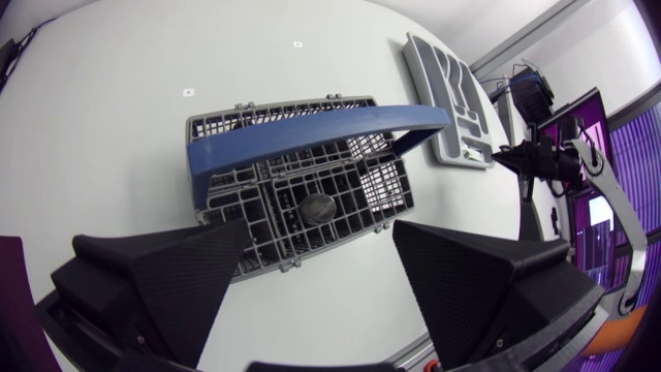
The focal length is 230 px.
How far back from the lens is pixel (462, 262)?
I'd say 6.0 cm.

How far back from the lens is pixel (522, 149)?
I'd say 32.2 cm.

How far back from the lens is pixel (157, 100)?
I'd say 28.5 cm.

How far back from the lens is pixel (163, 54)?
I'd say 30.7 cm.

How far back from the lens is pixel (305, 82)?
I'd say 39.8 cm.

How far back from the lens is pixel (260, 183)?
I'd say 20.1 cm.

